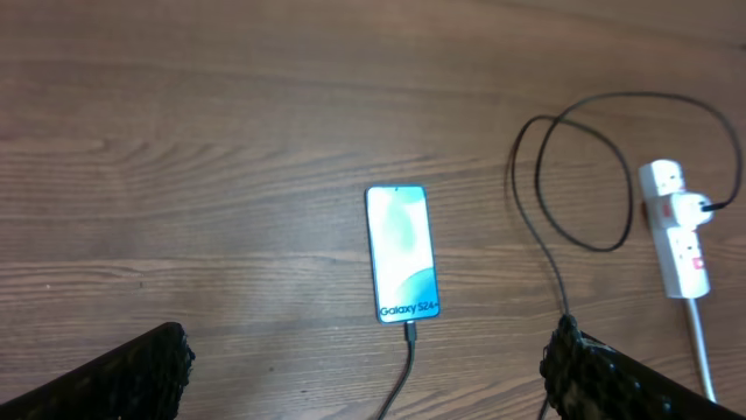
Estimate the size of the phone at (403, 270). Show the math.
Real span ≈ 15.6 cm
Opposite edges: (394, 186), (409, 319)
Span in the image = sqrt((409 - 394)^2 + (319 - 186)^2) = 134 px
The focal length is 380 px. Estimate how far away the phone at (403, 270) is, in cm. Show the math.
Depth = focal length * real span / span in the image = 380 * 15.6 / 134 = 44.2 cm
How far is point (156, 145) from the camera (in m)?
0.40
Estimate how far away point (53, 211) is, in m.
0.36
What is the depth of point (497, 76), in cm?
54.8
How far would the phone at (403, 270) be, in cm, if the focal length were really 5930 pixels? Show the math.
Depth = focal length * real span / span in the image = 5930 * 15.6 / 134 = 690.4 cm
